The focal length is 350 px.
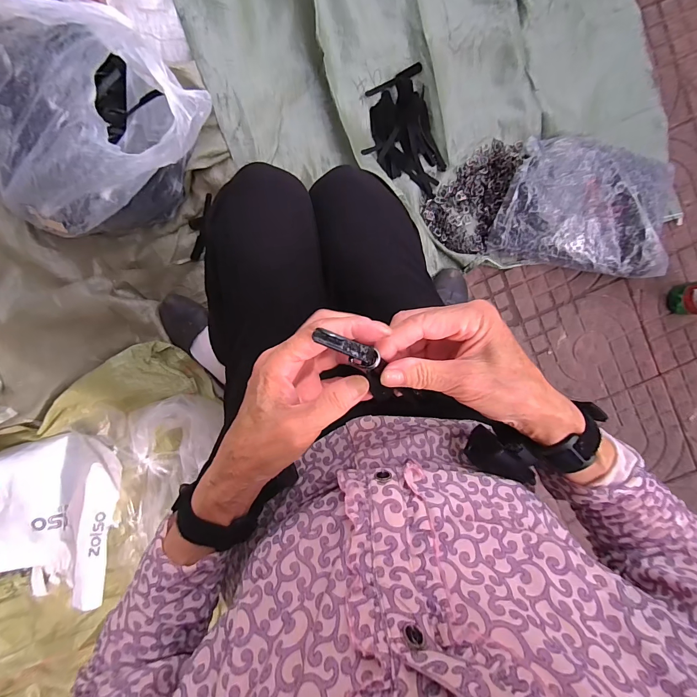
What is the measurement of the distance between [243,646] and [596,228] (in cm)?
84.1

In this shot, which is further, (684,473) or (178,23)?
(684,473)

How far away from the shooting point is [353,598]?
0.652 feet

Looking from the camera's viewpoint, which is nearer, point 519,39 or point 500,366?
point 500,366

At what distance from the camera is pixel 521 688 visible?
0.151 meters

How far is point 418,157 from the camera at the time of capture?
70.4 centimetres

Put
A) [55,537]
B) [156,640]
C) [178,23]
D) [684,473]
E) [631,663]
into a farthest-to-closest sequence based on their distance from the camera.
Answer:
[684,473], [55,537], [178,23], [156,640], [631,663]

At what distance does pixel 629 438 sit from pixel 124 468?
1127mm

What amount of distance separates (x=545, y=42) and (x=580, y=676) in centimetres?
95.0

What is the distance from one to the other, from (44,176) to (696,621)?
0.857 m

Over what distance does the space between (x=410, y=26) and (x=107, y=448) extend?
1031 millimetres

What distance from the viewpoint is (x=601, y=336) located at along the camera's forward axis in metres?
0.782

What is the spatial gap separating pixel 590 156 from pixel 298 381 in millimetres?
743

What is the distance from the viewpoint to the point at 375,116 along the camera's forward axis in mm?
682

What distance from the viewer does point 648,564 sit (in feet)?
0.909

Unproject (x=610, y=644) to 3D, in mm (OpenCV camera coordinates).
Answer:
(142, 160, 187)

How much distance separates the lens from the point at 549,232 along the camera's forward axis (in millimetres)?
686

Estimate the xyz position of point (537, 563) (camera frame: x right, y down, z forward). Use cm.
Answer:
(11.9, 13.5, 21.7)

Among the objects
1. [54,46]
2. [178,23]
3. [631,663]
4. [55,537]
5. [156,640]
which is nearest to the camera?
[631,663]

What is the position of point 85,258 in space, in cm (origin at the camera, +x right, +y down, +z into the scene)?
(-51.9, -17.7, 68.2)

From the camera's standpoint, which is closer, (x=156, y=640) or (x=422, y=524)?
(x=422, y=524)

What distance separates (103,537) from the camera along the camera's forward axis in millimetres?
604

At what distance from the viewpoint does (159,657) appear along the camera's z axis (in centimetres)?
25.4
